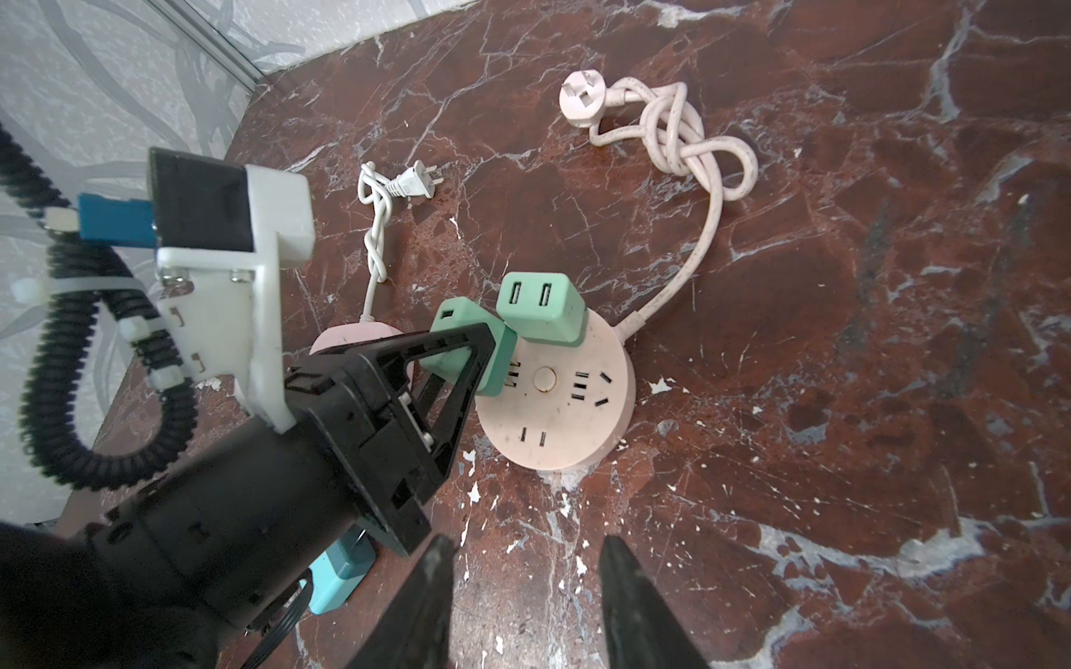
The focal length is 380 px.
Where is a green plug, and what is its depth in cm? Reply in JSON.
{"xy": [541, 308], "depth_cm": 19.8}
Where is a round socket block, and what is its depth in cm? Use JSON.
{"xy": [555, 421], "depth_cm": 22.4}
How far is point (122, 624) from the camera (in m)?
0.10
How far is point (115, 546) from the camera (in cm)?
10.8
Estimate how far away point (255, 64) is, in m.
0.67
